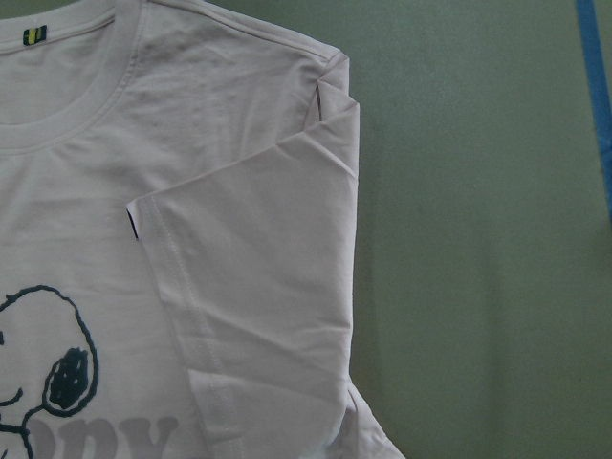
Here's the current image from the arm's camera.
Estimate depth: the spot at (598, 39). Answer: 0.255 m
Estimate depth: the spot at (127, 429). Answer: 0.258 m
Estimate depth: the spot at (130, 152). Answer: 0.276 m
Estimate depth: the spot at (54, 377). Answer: 0.266 m
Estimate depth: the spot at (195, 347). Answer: 0.257 m
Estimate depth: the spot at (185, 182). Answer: 0.270 m
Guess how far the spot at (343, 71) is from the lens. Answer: 0.265 m
